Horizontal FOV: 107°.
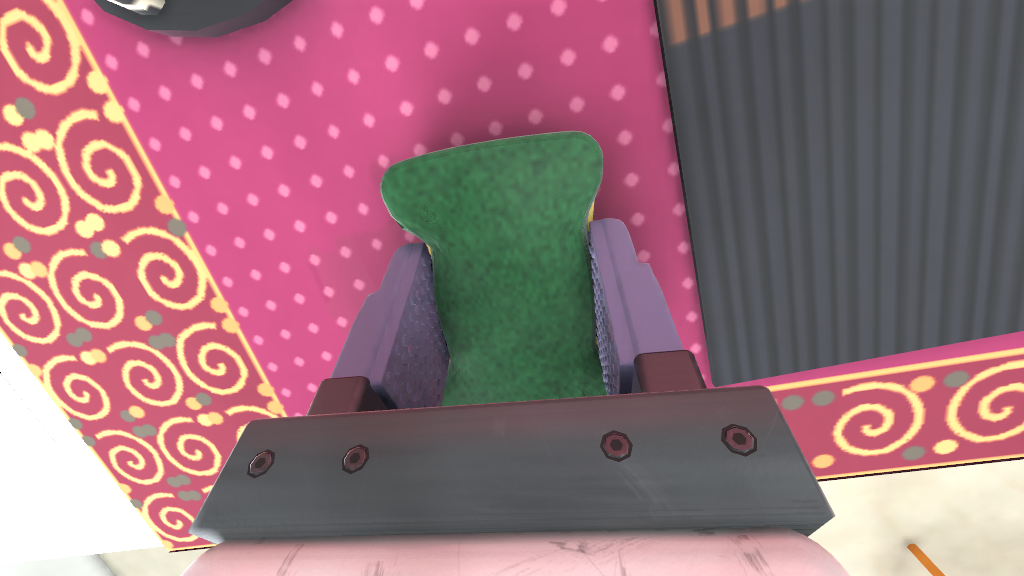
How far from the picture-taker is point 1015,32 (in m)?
0.107

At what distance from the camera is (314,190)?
14.4cm

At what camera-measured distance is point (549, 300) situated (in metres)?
0.116

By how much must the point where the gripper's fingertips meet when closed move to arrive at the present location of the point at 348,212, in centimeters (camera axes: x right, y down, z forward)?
(-6.3, -2.5, 1.5)

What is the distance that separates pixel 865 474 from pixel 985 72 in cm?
15.4

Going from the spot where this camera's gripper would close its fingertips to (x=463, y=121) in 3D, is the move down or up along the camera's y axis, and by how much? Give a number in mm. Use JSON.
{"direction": "up", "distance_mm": 53}

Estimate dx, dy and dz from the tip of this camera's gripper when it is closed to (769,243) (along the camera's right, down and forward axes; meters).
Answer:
(0.088, -0.011, 0.001)

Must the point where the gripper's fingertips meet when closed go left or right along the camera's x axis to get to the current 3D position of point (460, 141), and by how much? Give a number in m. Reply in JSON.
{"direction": "left", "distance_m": 0.019}

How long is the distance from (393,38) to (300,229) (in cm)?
7.8

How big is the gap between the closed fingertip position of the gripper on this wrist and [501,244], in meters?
0.022

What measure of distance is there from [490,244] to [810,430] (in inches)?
6.17

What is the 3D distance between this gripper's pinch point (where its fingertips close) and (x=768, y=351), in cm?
10.2

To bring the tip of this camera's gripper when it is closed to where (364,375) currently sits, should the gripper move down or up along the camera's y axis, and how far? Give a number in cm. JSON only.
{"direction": "down", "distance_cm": 2.4}

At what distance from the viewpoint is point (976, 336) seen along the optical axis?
0.137 metres

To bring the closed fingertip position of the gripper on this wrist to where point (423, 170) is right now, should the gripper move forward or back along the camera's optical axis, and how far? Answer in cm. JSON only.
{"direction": "back", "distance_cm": 2.4}

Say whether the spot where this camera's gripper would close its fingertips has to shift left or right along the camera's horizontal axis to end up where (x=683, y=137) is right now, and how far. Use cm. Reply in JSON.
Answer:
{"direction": "right", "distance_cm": 5.4}

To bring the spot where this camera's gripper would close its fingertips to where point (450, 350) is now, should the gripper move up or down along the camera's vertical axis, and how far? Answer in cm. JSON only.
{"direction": "down", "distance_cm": 2.5}

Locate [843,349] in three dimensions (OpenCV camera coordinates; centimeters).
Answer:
(12.4, 2.3, 14.3)

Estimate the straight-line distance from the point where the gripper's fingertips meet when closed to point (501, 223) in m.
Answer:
0.026

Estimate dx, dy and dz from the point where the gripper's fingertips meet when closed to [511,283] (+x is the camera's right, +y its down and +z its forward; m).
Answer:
(-0.001, 0.003, -0.016)
